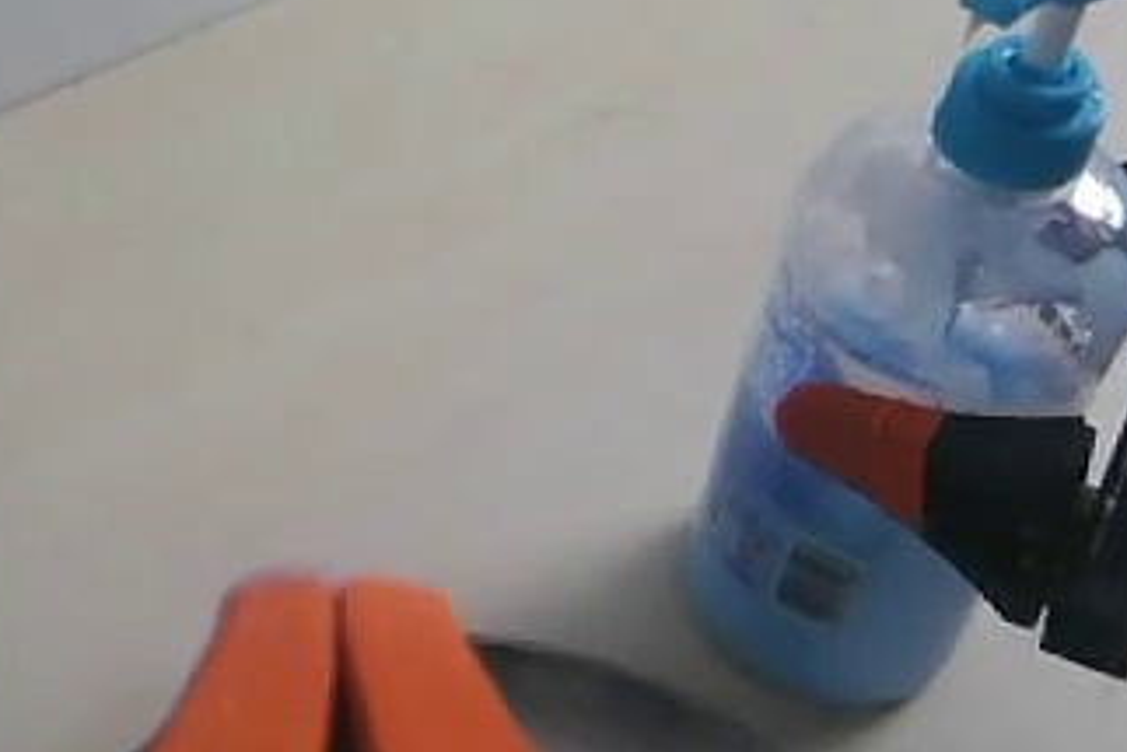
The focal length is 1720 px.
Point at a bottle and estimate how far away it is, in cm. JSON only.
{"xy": [964, 257], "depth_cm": 40.7}
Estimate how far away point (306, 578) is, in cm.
54.7
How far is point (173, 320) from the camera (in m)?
0.627
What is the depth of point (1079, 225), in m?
0.401
